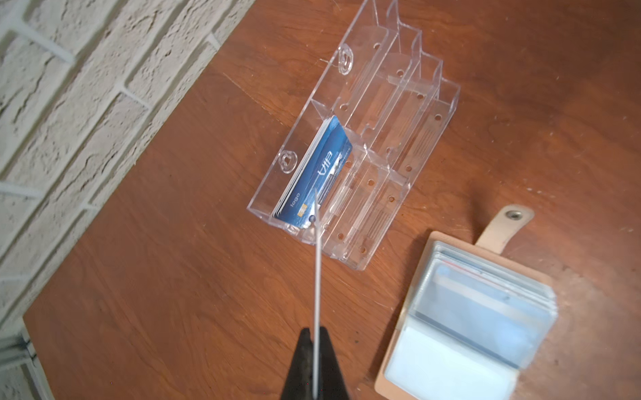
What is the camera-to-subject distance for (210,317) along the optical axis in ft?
0.97

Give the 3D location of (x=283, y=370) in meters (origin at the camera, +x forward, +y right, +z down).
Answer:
(0.260, -0.044, 0.187)

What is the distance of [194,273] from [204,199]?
3.89 inches

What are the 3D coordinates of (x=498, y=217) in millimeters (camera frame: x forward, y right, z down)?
(210, 162, 15)

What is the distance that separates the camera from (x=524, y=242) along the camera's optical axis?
0.22 metres

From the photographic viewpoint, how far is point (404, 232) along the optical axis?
0.822ft

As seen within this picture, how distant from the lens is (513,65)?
0.832ft

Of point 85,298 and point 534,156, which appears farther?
point 85,298

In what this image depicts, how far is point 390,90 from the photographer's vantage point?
0.925 feet

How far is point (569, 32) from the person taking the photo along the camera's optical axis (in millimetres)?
246

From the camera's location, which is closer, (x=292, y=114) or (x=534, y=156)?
(x=534, y=156)

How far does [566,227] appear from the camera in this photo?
218mm

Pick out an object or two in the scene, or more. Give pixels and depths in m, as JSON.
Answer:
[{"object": "card holder", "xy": [471, 313], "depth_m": 0.209}]

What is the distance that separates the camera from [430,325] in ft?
0.73

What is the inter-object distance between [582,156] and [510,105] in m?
0.08

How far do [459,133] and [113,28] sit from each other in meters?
0.42

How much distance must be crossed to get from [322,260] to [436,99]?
219 mm
